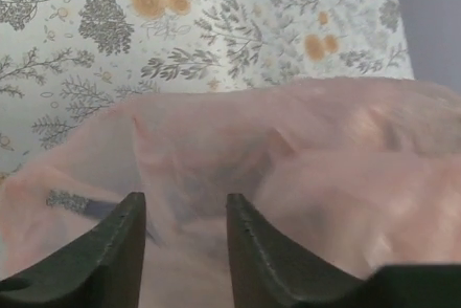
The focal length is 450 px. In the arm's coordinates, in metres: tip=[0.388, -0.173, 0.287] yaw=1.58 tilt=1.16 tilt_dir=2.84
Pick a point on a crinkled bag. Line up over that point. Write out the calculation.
Crinkled bag: pixel (387, 174)
Going straight down, the gripper lands at: (2, 213)
Gap right in the image ≈ 0.035 m
Gap up in the image ≈ 0.005 m
Image right, in the arm's axes = (cos(yaw), sin(yaw)) = (cos(1.58), sin(1.58)) = (-0.009, 1.000)
Image up, in the arm's axes = (-sin(yaw), cos(yaw)) = (-1.000, -0.009)
Move = gap right × image right + gap up × image up = 0.035 × (-0.009, 1.000) + 0.005 × (-1.000, -0.009) = (-0.005, 0.035) m
Goal = tip + move = (0.388, -0.173) + (-0.005, 0.035) = (0.383, -0.138) m
Length of the move = √((-0.005)² + 0.035²) = 0.035 m
Lined up to begin with (within 0.02 m)? 0.035 ≥ 0.02, so no
